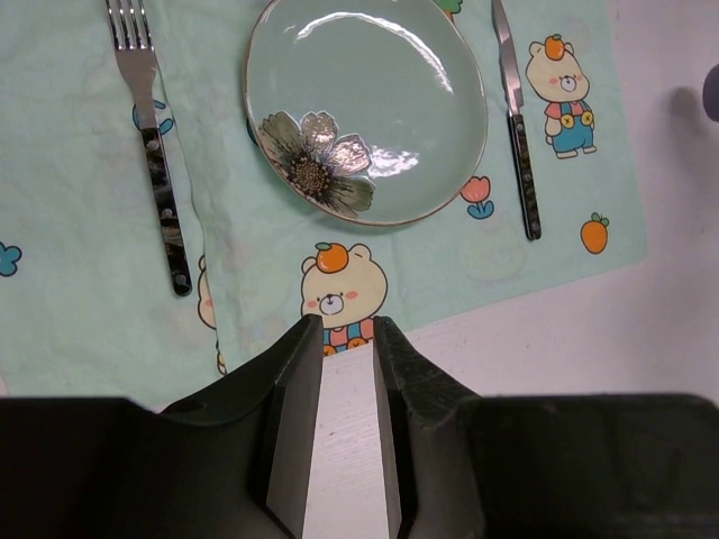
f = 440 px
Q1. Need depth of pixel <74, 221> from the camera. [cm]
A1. About 28.4 cm.

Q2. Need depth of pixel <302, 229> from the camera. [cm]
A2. About 33.4 cm.

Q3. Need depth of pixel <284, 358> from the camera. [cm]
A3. About 10.2 cm.

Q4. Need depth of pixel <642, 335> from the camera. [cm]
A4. About 45.5 cm.

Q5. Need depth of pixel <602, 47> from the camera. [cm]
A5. About 44.2 cm.

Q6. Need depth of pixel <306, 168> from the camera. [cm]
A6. About 32.9 cm.

